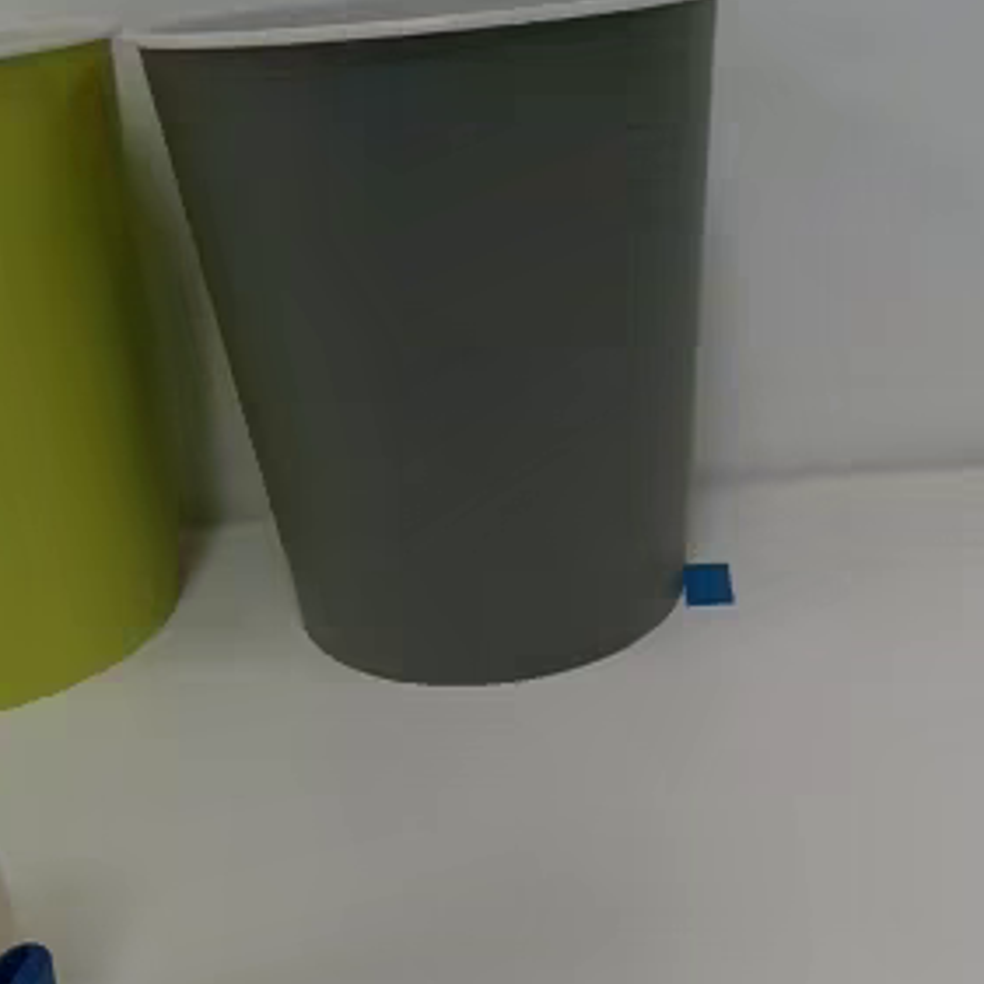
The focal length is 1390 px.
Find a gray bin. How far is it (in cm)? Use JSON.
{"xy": [456, 309], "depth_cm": 43.1}
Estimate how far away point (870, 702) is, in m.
0.475
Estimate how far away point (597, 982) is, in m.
0.361
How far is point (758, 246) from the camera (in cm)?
61.5
